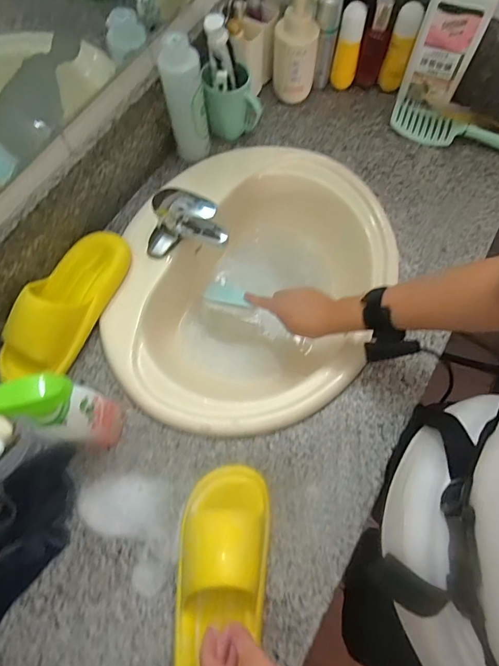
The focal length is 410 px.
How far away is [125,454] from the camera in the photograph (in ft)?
1.94

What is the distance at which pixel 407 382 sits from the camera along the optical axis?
62.7cm

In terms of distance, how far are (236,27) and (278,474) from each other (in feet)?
2.36

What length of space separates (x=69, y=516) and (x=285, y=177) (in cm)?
64.1

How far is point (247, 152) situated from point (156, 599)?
70.9 cm

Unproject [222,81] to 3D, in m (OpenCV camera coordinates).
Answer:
(-0.042, -0.384, 0.625)

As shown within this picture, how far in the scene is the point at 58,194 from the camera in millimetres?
588

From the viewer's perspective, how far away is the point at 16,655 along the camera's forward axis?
0.52 meters

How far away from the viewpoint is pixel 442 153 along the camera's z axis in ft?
2.53

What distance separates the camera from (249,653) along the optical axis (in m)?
0.40

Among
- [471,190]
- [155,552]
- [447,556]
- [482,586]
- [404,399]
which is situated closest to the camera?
[482,586]

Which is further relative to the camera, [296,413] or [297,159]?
[297,159]

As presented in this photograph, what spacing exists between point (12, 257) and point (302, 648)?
628 mm

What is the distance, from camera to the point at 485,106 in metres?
0.78

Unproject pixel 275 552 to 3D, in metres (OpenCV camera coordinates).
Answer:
(0.034, 0.288, 0.548)

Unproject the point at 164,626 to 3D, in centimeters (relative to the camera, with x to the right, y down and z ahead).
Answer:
(-10.5, 36.2, 51.9)

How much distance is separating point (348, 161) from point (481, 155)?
253mm

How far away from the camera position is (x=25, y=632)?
1.723ft

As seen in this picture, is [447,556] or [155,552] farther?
[155,552]

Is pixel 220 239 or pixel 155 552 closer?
pixel 155 552

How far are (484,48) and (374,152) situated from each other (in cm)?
22.9

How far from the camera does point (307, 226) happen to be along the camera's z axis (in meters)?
0.77

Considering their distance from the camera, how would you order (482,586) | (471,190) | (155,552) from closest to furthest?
(482,586)
(155,552)
(471,190)
